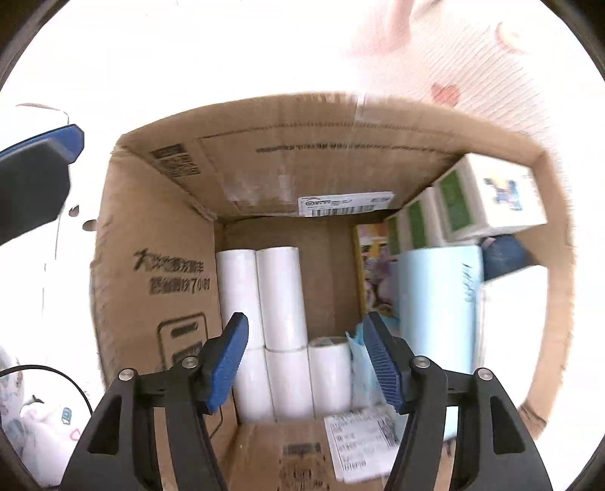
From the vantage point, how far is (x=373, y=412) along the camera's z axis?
0.180m

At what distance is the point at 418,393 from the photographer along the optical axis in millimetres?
61

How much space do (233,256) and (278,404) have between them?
0.500ft

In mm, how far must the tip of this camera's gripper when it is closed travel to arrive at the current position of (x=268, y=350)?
94

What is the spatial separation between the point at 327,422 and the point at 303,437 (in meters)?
0.028

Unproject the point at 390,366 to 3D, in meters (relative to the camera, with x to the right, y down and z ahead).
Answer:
(0.034, 0.043, 0.078)

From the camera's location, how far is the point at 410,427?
0.049 metres

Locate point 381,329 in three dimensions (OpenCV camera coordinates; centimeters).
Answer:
(3.5, 3.3, 9.7)

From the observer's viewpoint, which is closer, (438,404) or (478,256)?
(438,404)

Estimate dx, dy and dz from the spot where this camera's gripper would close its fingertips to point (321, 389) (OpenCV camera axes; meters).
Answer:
(0.017, 0.092, 0.066)

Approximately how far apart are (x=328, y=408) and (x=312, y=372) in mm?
44

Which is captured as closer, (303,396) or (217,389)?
(217,389)

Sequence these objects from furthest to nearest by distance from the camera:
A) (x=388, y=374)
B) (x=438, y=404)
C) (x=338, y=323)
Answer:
1. (x=338, y=323)
2. (x=388, y=374)
3. (x=438, y=404)

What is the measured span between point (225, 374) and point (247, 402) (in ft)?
0.506

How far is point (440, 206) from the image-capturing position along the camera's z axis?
0.160 meters

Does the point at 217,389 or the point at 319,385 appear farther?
the point at 319,385

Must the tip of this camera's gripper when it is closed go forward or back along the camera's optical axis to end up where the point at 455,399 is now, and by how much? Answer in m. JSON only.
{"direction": "back", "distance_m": 0.070}

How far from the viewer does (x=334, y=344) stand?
0.656 ft

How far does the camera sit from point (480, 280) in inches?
5.67

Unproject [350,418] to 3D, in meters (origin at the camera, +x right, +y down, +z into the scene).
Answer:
(0.046, 0.158, 0.181)

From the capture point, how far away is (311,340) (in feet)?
0.690

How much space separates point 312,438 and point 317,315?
125 millimetres

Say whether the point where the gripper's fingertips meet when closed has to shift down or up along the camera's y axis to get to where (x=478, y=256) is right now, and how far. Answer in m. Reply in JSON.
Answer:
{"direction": "up", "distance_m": 0.036}

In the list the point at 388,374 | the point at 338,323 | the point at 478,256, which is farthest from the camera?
the point at 338,323

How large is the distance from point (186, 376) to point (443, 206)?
0.641 feet

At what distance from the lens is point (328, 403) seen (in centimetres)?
19.3

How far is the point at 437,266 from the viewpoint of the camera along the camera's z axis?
5.95 inches
